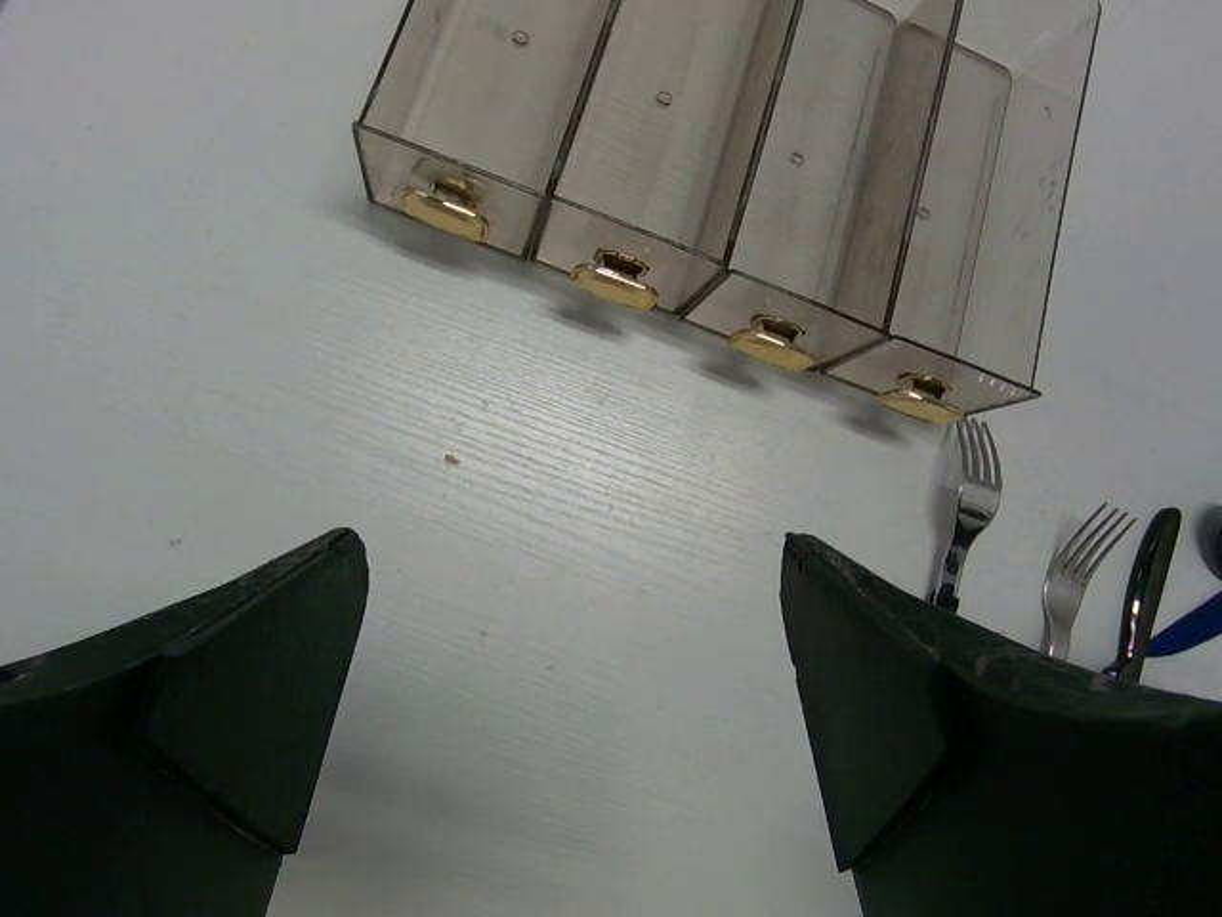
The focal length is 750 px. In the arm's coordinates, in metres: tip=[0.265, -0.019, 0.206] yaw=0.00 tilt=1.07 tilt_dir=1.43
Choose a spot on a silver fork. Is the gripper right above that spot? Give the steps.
Silver fork: pixel (1072, 572)
Spot straight below the gripper: (476, 575)
Error right in the picture ≈ 0.321 m
Error up in the picture ≈ 0.004 m
Picture right, in the arm's axes = (cos(yaw), sin(yaw)) = (cos(0.00), sin(0.00)) = (1.000, 0.000)
Picture up, in the arm's axes = (-sin(yaw), cos(yaw)) = (0.000, 1.000)
Move = error right × picture right + error up × picture up = 0.321 × (1.000, 0.000) + 0.004 × (0.000, 1.000) = (0.321, 0.004) m
New position = tip + move = (0.265, -0.019) + (0.321, 0.004) = (0.586, -0.015) m
Distance to move = √(0.321² + 0.004²) = 0.321 m
Lined up (within 0.02 m)? 0.321 ≥ 0.02, so no
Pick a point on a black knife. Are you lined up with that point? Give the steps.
Black knife: pixel (1152, 564)
Spot straight below the gripper: (476, 575)
Error right in the picture ≈ 0.373 m
Error up in the picture ≈ 0.009 m
Picture right, in the arm's axes = (cos(yaw), sin(yaw)) = (cos(0.00), sin(0.00)) = (1.000, 0.000)
Picture up, in the arm's axes = (-sin(yaw), cos(yaw)) = (0.000, 1.000)
Move = error right × picture right + error up × picture up = 0.373 × (1.000, 0.000) + 0.009 × (0.000, 1.000) = (0.373, 0.009) m
New position = tip + move = (0.265, -0.019) + (0.373, 0.009) = (0.638, -0.010) m
Distance to move = √(0.373² + 0.009²) = 0.373 m
Lined up (within 0.02 m)? 0.373 ≥ 0.02, so no
